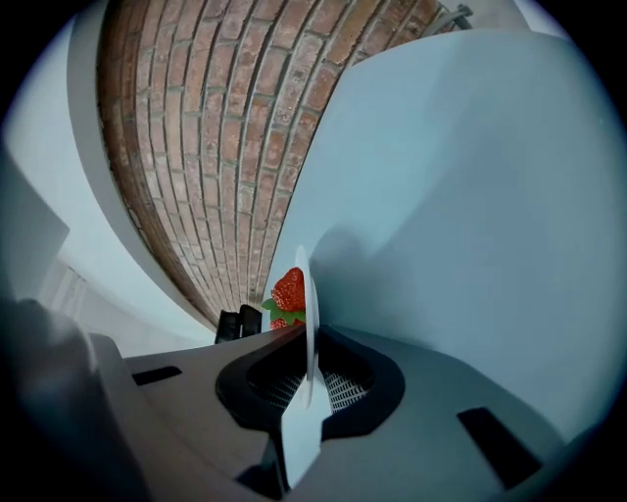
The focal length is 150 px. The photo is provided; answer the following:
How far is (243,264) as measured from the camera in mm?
718

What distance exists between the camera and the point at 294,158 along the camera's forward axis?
35.8cm

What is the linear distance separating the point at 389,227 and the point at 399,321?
5.2cm

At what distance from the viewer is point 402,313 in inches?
2.53

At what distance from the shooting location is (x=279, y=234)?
583mm

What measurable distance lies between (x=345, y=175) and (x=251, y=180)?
1.180 ft

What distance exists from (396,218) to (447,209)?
0.096 feet

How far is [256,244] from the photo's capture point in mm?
613

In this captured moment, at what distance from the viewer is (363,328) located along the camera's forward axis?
0.289 ft

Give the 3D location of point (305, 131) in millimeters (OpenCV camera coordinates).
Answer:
(-24, -295, 306)

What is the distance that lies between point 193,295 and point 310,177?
1.329 m

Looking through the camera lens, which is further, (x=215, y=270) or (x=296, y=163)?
(x=215, y=270)

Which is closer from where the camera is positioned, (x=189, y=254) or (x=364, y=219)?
(x=364, y=219)

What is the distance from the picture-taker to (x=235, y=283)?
88.0 cm

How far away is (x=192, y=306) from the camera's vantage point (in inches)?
43.19

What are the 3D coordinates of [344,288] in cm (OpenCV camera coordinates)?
(2.4, 3.0, 11.6)

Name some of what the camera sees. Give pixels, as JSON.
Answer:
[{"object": "strawberry", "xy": [289, 291]}]

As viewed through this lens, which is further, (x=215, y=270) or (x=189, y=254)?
(x=215, y=270)
